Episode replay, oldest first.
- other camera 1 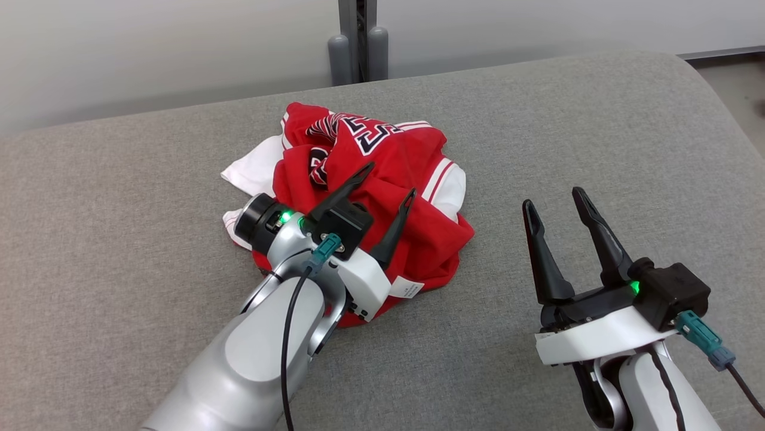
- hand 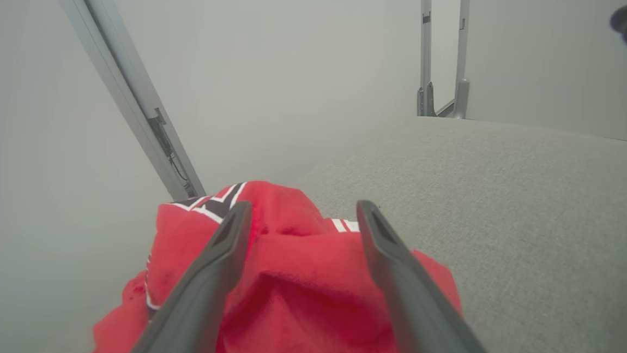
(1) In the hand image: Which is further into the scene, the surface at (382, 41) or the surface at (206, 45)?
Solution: surface at (382, 41)
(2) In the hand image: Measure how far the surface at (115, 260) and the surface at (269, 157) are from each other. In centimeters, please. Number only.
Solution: 41.5
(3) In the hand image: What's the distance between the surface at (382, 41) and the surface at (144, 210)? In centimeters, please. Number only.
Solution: 85.8
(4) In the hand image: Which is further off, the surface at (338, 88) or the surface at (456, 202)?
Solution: surface at (338, 88)
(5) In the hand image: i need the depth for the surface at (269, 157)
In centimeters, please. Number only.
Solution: 72.4
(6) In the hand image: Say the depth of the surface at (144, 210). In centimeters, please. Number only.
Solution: 53.7
